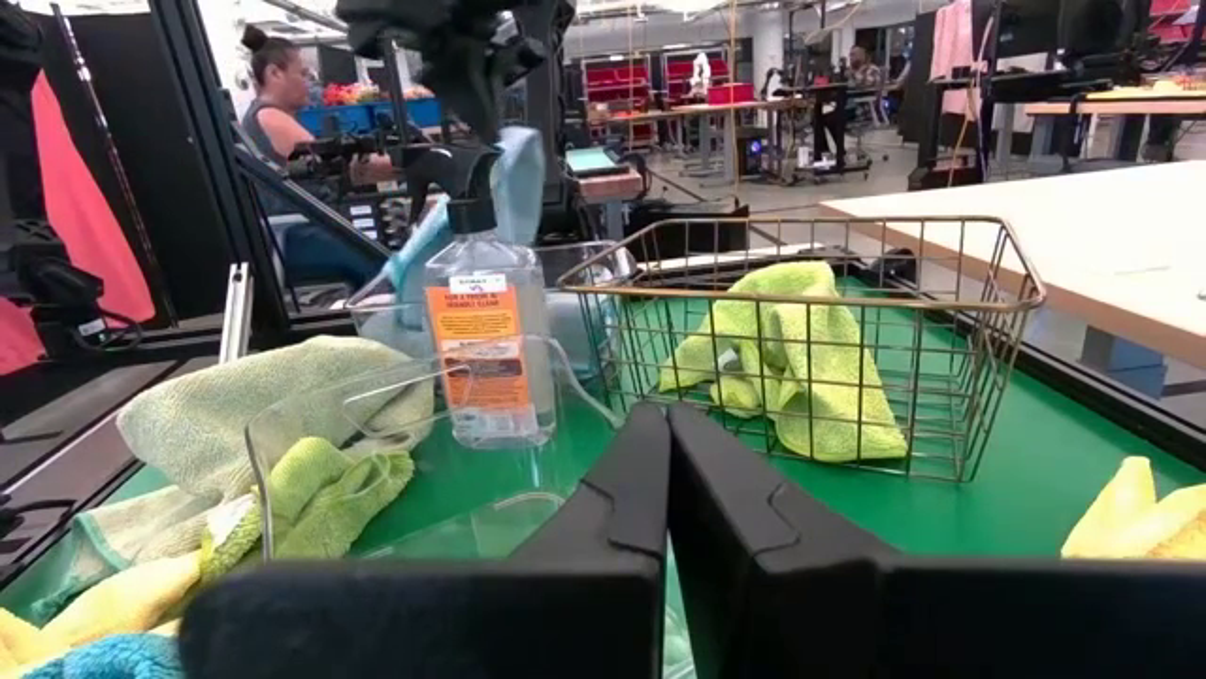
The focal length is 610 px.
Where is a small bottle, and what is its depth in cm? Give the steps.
Position in the image: (483, 276)
Edge pixels: (474, 198), (503, 447)
Apparent span = √((503 - 474)² + (447 - 198)²) = 251 px
Real span ≈ 18.2 cm
Distance = focal length · real span / apparent span = 610 · 18.2 / 251 = 44.2 cm
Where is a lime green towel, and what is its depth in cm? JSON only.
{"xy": [332, 489], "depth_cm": 35.1}
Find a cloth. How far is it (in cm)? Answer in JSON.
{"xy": [181, 425], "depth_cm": 32.6}
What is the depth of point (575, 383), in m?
0.508
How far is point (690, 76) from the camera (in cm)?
485.4
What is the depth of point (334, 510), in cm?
34.7
